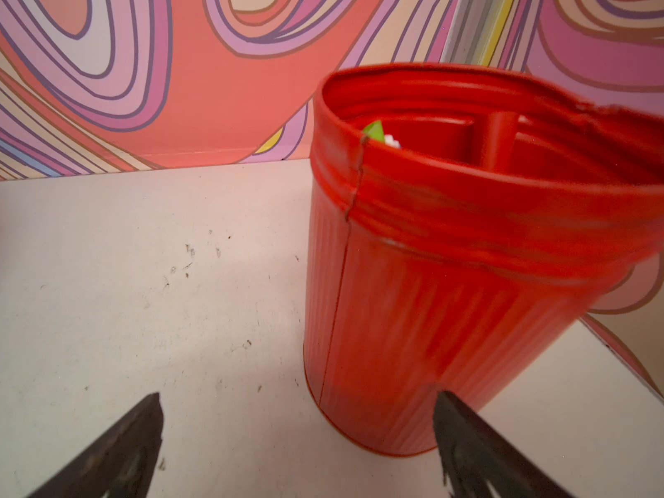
<question>What's the difference between how far the surface at (84, 262) is and how far the surface at (439, 326) is from the camera, in inches? A rough figure will do.</question>
<answer>5 inches</answer>
<question>What's the difference between how far the surface at (405, 426) is and how far the surface at (383, 300) is from the camera, in inches? A rough figure will do.</question>
<answer>2 inches</answer>
<question>What's the difference between how far the surface at (271, 335) is and how far the surface at (384, 196) is from the camera, in inches? A rough figure will do.</question>
<answer>5 inches</answer>
<question>Estimate depth: the surface at (224, 395). I need it in inches. A rough figure will do.</question>
<answer>7 inches</answer>
